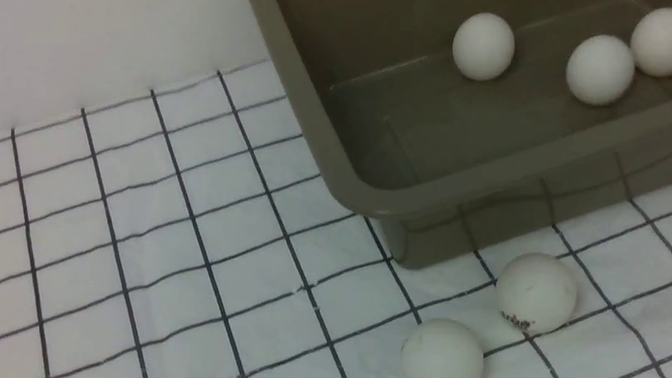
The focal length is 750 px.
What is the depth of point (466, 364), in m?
0.354
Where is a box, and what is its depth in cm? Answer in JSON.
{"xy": [357, 28], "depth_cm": 49.6}
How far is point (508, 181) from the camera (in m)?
0.339
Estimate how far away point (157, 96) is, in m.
0.534
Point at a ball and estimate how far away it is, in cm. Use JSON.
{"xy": [483, 44], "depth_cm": 48.0}
